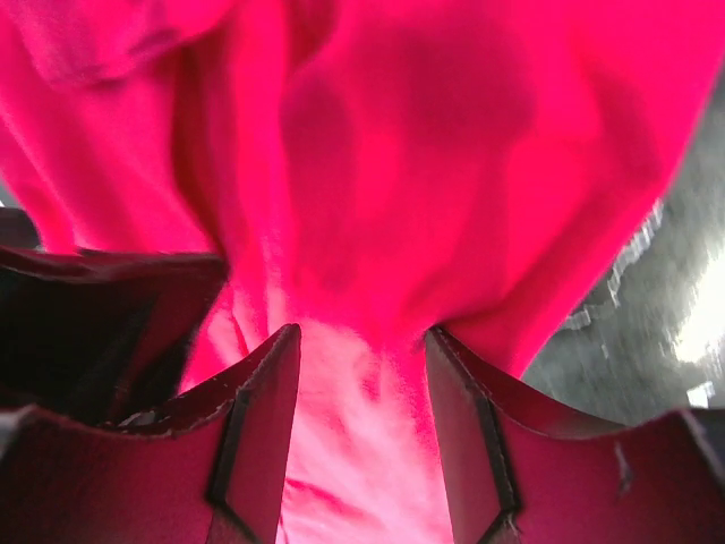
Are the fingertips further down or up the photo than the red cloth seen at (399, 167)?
The fingertips are further down in the photo.
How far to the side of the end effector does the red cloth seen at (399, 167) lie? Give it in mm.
Roughly 10 mm to the right for the red cloth seen at (399, 167).
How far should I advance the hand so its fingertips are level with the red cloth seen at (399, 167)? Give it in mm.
Approximately 17 mm.
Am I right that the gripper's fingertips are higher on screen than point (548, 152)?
No.
